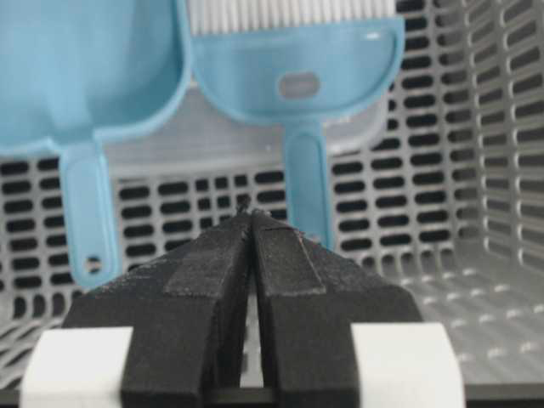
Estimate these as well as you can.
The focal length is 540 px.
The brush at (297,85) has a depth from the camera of 32 centimetres.
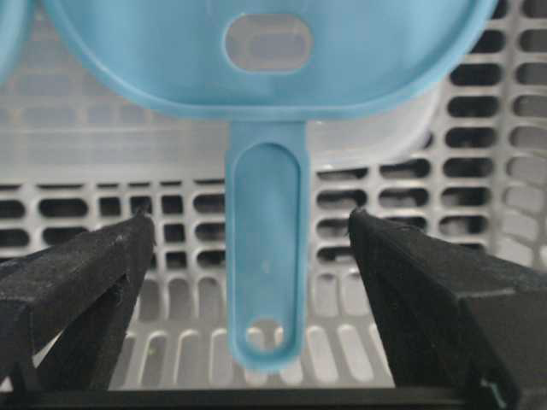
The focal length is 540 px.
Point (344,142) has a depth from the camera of 23 centimetres.
